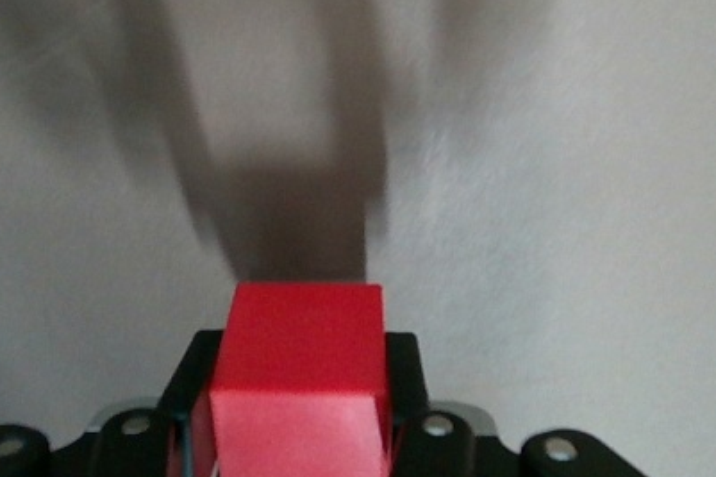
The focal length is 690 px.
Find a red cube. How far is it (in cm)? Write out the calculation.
Position in the image: (300, 401)
Endpoints: (211, 397), (388, 397)
Apparent span = 388 - 211 = 177 px
Physical span ~ 3.3 cm
Distance = focal length * physical span / apparent span = 690 * 3.3 / 177 = 12.9 cm
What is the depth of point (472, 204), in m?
0.177
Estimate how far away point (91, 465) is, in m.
0.107
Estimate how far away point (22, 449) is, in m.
0.109
